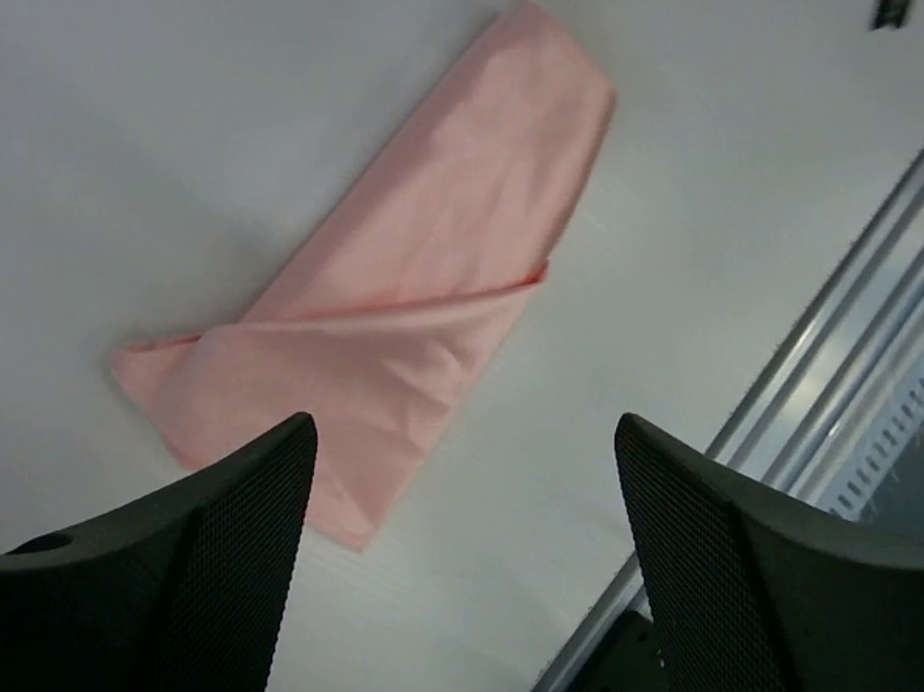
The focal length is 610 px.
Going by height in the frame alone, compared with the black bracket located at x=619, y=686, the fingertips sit higher.
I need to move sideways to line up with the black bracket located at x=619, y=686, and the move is 9.1 cm to the right.
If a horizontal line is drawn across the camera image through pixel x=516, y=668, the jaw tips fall above it.
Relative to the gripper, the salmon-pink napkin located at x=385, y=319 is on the left.
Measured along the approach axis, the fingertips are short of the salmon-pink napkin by 10.4 cm.
